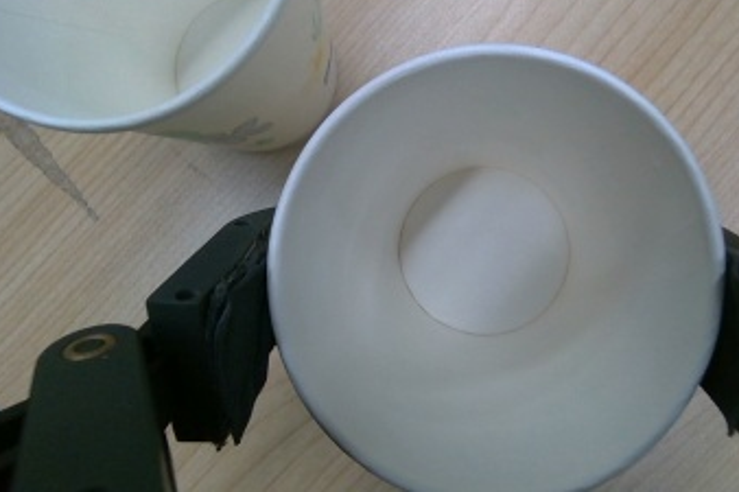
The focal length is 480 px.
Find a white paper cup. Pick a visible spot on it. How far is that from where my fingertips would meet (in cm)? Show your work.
Where the fingertips would meet: pixel (459, 238), depth ≈ 11.2 cm
White paper cup: pixel (497, 246), depth ≈ 14.4 cm
Forward = object depth - fingertip depth = 14.4 - 11.2 = 3.2 cm
Right of the fingertips ≈ 1.4 cm
Down from the fingertips ≈ 0.3 cm
Straight-line distance = √(forward² + right² + down²) = √(3.2² + 1.4² + 0.3²) = 3.5 cm
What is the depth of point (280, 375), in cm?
15.8
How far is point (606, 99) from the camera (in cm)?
8.1
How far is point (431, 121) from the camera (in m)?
0.097
